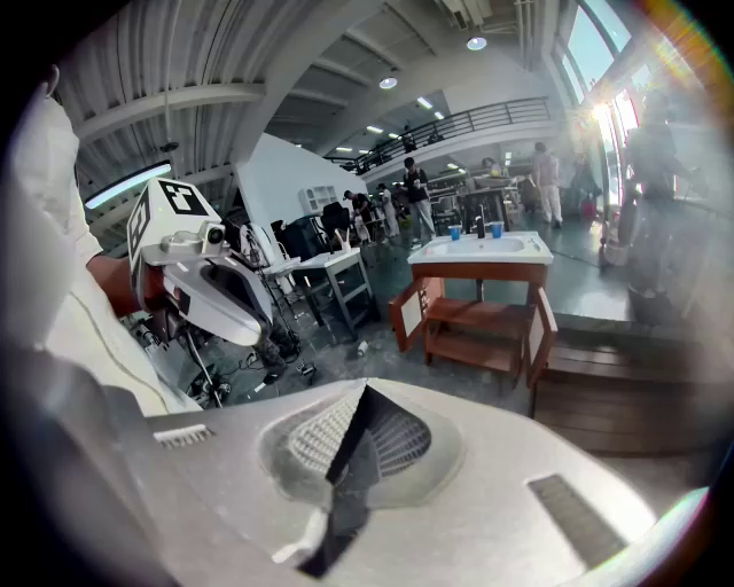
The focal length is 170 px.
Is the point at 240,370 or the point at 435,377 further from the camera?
the point at 240,370

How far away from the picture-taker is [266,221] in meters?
2.530

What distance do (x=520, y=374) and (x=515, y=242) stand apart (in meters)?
0.675

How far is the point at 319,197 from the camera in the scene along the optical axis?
3974 millimetres

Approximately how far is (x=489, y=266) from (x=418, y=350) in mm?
871

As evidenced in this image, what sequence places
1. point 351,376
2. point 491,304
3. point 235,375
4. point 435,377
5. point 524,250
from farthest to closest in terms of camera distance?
1. point 235,375
2. point 351,376
3. point 435,377
4. point 491,304
5. point 524,250

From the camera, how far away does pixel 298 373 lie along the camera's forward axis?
1327 mm

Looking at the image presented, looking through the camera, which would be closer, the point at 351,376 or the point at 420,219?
the point at 351,376

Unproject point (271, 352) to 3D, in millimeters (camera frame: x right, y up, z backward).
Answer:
(-821, -502, -1268)

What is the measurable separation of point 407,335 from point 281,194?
3.980 metres

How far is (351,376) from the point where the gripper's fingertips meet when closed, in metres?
1.231

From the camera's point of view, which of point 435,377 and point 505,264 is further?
point 435,377

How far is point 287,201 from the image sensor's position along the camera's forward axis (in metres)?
3.350

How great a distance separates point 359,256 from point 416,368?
40.07 inches

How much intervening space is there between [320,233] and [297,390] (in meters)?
2.401

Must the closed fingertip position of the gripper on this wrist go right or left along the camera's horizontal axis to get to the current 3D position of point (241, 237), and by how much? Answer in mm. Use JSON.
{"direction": "left", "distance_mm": 1015}

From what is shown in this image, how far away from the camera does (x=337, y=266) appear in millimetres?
1325

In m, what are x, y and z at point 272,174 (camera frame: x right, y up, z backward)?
(-2.074, 2.490, -2.940)

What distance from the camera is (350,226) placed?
9.305 ft

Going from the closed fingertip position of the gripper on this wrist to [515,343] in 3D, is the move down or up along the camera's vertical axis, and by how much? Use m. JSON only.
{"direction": "down", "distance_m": 0.262}

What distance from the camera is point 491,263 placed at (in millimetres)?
576

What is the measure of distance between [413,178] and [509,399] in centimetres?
331.2

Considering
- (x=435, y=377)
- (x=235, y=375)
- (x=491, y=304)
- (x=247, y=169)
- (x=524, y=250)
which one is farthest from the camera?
(x=247, y=169)

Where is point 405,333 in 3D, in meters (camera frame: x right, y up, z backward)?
(0.162, -0.189, -0.771)

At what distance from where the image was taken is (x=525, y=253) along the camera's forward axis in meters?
0.490

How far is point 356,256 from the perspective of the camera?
1461mm

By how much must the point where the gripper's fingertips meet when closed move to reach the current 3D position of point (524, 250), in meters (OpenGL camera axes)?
(0.605, 0.215, -0.418)
